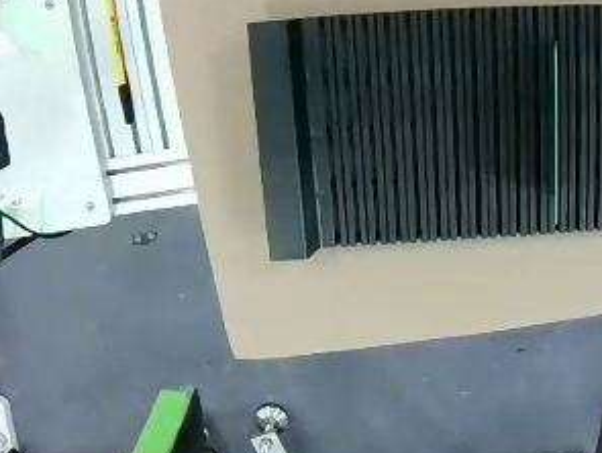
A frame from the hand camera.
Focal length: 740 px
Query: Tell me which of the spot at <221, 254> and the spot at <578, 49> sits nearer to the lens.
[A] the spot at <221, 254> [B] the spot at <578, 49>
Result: B
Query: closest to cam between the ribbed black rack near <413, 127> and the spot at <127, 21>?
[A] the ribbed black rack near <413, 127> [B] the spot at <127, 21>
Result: A
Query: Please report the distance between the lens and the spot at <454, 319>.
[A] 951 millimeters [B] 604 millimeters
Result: B
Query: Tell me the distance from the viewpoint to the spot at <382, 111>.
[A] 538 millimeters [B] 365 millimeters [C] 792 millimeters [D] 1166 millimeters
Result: A
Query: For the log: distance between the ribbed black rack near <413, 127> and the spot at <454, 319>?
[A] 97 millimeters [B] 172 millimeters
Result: B
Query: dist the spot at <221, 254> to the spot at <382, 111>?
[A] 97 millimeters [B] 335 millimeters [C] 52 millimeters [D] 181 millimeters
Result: D
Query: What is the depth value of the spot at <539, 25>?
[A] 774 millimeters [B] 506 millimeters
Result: B
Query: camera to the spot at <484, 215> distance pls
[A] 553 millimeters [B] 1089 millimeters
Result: A
